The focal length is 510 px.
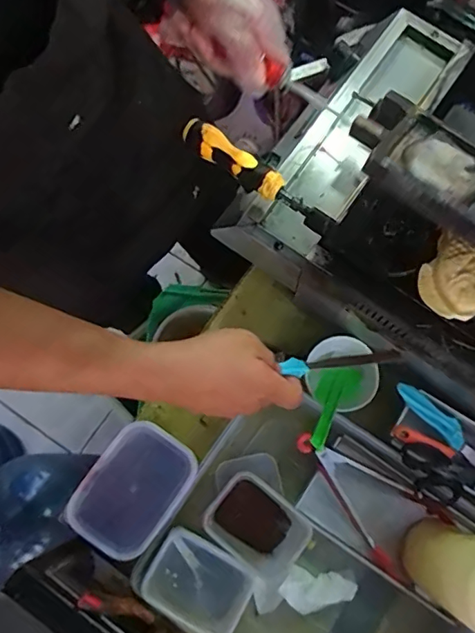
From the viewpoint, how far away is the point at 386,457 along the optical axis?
60.7 cm

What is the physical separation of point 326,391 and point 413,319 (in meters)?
0.166

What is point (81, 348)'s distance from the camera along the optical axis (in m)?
0.445

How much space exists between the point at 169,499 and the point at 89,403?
932 mm

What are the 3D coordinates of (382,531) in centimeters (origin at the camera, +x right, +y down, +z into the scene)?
(18.1, 26.7, 62.1)

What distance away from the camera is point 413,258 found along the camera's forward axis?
503 millimetres

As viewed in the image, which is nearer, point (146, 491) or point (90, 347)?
point (90, 347)

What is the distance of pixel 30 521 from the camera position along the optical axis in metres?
0.994

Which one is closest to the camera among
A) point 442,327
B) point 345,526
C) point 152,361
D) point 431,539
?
point 152,361

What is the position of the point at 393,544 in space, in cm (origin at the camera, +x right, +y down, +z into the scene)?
(19.2, 28.1, 61.6)

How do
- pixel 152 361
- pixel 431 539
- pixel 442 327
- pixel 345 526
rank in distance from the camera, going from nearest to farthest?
pixel 152 361
pixel 442 327
pixel 431 539
pixel 345 526

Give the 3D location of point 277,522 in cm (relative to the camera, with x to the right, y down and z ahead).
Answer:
(5.0, 25.2, 62.3)

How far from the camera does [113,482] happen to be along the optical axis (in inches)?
22.25

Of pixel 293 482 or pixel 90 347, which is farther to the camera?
pixel 293 482

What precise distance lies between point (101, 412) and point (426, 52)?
45.75 inches

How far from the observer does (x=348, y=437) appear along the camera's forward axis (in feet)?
2.067

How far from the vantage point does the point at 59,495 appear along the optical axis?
1.004 m

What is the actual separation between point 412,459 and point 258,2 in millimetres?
500

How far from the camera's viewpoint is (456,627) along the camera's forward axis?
22.20 inches

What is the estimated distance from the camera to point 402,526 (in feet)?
2.054

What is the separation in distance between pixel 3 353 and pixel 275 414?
1.112 ft

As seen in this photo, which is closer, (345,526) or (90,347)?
(90,347)

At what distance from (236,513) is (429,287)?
35.9 centimetres
